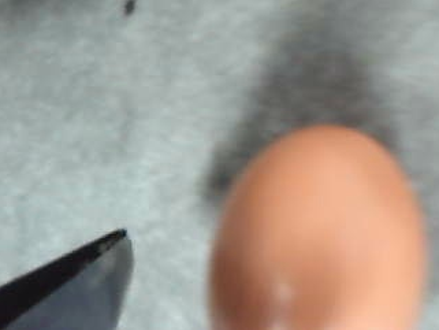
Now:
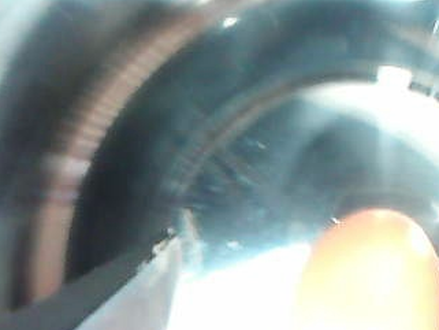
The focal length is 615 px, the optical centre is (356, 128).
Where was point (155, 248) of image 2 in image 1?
on the gripper
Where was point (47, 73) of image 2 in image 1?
out of view
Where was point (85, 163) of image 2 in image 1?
out of view
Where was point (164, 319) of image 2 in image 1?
on the gripper
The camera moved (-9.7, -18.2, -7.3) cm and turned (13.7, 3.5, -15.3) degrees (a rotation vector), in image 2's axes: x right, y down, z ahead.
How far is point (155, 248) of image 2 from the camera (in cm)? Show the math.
Same point in image 1: it moves with the camera, so can't triangulate
Depth ≈ 11.7 cm
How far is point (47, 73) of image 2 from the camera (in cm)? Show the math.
Same point in image 1: out of view, so can't triangulate
Depth ≈ 16.8 cm
